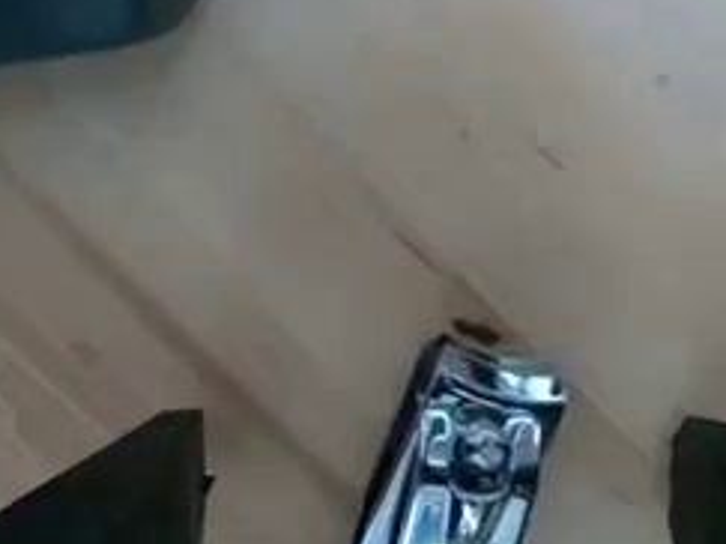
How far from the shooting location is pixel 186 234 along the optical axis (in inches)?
3.85

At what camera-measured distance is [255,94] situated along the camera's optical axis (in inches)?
3.70

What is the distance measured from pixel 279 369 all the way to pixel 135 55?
3.5 cm

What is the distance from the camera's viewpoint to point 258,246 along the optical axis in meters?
0.098

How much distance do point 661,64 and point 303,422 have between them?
0.050 m

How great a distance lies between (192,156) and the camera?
9.6cm

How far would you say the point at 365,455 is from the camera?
103mm

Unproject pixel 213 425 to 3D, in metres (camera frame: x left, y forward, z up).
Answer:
(0.016, 0.103, -0.016)

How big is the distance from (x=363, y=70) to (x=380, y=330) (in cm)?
2.6

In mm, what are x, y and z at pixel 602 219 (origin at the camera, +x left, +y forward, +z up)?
(-23, 94, 5)

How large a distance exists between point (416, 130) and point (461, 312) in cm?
1.9

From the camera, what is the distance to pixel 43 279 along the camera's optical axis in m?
0.100

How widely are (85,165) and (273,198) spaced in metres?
0.019

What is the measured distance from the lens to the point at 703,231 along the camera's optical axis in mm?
94

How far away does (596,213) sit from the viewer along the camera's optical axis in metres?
0.094

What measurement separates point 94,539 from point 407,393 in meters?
0.037

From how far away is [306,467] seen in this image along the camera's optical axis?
4.07 inches

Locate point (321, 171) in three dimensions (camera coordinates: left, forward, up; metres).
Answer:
(0.004, 0.095, 0.010)
